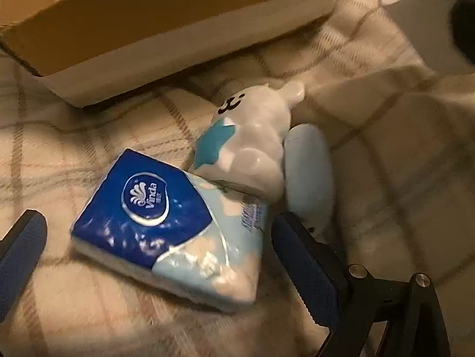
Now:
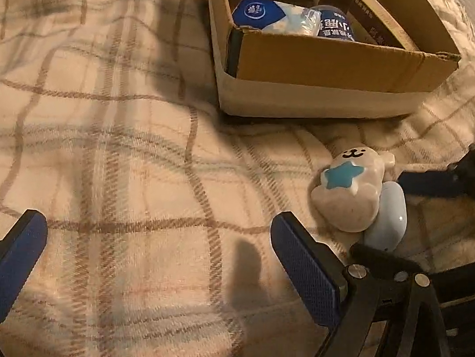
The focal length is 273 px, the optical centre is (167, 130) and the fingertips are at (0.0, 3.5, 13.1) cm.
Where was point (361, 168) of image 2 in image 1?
[233, 127]
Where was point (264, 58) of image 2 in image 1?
[50, 44]
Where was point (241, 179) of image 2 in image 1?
[72, 192]
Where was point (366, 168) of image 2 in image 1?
[240, 124]
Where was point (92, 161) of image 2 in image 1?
out of view
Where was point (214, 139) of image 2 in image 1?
[54, 147]
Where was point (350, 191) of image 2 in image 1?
[220, 168]
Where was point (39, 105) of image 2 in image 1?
out of view
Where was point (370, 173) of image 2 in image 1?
[248, 131]
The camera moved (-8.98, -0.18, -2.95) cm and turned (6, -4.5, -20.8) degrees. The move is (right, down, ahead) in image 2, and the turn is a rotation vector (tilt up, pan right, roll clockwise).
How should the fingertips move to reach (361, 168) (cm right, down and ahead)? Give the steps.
Same point in image 1: (233, 127)
Lens distortion: too large to triangulate
Depth by eye ≈ 14.2 cm
Right of the camera ≈ 12.5 cm
Down from the camera ≈ 2.4 cm
Offset = (right, down, depth) - fingertips = (12.5, 2.4, 14.2) - (0.0, 3.5, 13.1) = (12.5, -1.1, 1.1) cm
Would closing now pinch that exact spot? no
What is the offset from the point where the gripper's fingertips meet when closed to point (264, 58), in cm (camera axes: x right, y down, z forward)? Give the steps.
Same point in image 1: (50, 44)
Lens distortion: too large to triangulate
Depth by eye ≈ 15.0 cm
Right of the camera ≈ 5.7 cm
Down from the camera ≈ -4.2 cm
Offset = (right, down, depth) - fingertips = (5.7, -4.2, 15.0) - (0.0, 3.5, 13.1) = (5.7, -7.7, 1.9) cm
Would closing now pinch that exact spot? no
